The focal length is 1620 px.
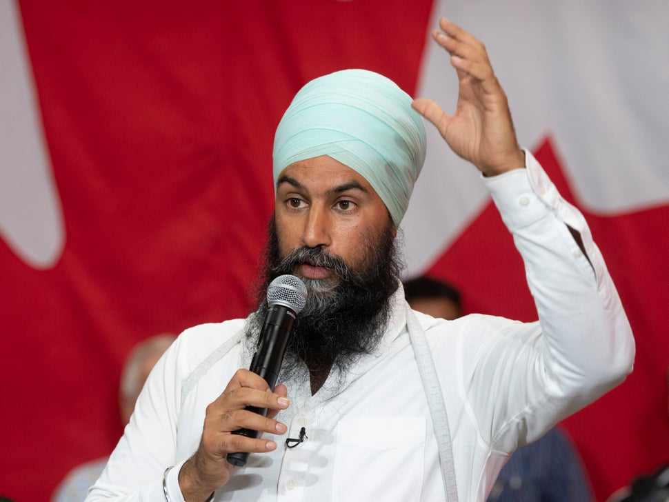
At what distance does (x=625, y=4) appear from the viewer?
286 inches

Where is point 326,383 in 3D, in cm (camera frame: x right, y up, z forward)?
(-2, -34, 419)

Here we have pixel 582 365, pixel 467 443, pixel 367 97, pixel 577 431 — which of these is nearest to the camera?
pixel 582 365

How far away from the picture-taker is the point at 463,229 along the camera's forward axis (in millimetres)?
7926

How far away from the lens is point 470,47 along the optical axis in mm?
3307

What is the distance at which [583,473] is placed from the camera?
23.0 feet

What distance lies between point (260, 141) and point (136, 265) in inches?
35.3

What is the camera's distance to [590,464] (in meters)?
7.29

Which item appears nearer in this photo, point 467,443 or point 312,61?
point 467,443

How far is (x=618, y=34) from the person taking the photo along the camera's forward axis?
728 cm

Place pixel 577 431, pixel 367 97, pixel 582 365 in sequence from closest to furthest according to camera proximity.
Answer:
pixel 582 365 → pixel 367 97 → pixel 577 431

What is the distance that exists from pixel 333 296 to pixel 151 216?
3.87m

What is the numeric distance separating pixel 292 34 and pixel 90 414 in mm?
2168

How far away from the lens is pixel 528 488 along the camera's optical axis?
6.74 m

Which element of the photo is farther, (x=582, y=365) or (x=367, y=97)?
(x=367, y=97)

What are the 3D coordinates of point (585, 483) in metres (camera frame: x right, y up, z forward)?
(1.09, -1.01, 6.99)

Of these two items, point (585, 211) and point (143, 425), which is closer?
point (143, 425)

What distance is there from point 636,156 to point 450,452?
3755 millimetres

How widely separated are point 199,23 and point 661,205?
2.56m

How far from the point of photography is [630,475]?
724 centimetres

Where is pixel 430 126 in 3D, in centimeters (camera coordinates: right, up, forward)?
(46, 60, 785)

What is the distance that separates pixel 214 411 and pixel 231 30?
521 centimetres

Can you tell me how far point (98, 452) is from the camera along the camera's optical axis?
7.79 meters
